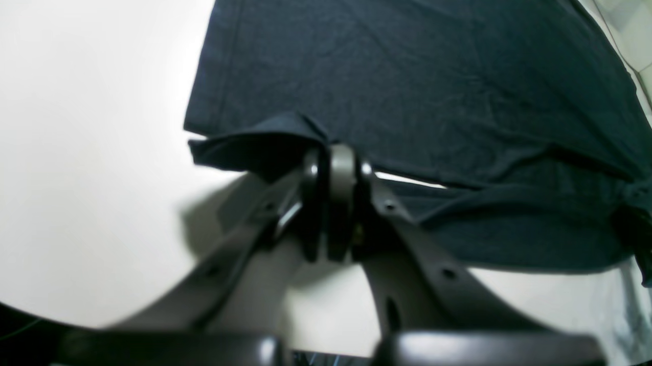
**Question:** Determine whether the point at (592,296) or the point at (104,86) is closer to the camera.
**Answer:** Of the point at (592,296) and the point at (104,86), nearest the camera position is the point at (104,86).

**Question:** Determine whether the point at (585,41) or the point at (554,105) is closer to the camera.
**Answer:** Of the point at (585,41) and the point at (554,105), nearest the camera position is the point at (554,105).

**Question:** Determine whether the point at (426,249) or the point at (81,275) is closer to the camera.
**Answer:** Of the point at (426,249) and the point at (81,275), nearest the camera position is the point at (426,249).

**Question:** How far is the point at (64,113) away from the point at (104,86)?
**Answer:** In the real scene, the point at (64,113) and the point at (104,86) are separated by 2.7 centimetres, point to point.

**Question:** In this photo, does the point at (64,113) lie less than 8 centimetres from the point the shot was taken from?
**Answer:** No

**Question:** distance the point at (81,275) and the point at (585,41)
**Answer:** The 3D distance between the point at (81,275) and the point at (585,41) comes to 70.1 centimetres.

